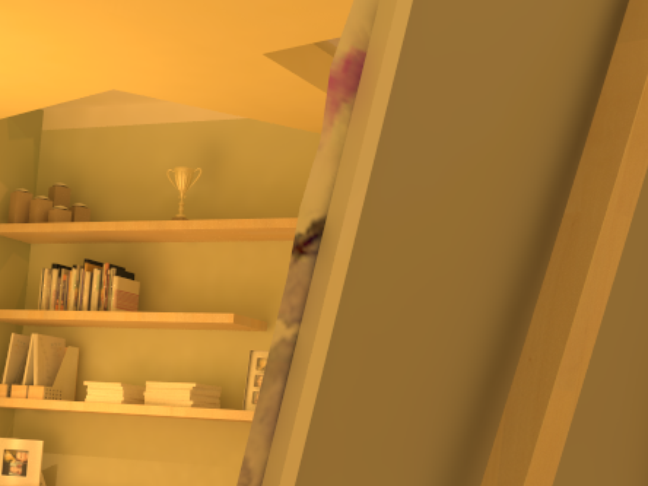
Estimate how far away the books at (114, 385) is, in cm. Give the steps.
Edges: (84, 385), (145, 386)
Actual size ≈ 27.0 cm
Apparent size = √((145 - 84)² + (386 - 385)²) = 61 px
Focal length ≈ 1290 px
Distance = focal length · actual size / apparent size = 1290 · 27.0 / 61 = 571.0 cm
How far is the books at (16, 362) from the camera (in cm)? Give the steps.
Edges: (21, 333), (11, 385)
Actual size ≈ 24.4 cm
Apparent size = √((21 - 11)² + (385 - 333)²) = 53 px
Distance = focal length · actual size / apparent size = 1290 · 24.4 / 53 = 593.9 cm
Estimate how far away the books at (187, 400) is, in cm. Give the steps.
Edges: (144, 399), (220, 403)
Actual size ≈ 33.2 cm
Apparent size = √((220 - 144)² + (403 - 399)²) = 76 px
Distance = focal length · actual size / apparent size = 1290 · 33.2 / 76 = 563.5 cm
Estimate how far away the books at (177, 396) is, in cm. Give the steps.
Edges: (144, 396), (220, 398)
Actual size ≈ 33.1 cm
Apparent size = √((220 - 144)² + (398 - 396)²) = 76 px
Distance = focal length · actual size / apparent size = 1290 · 33.1 / 76 = 561.8 cm
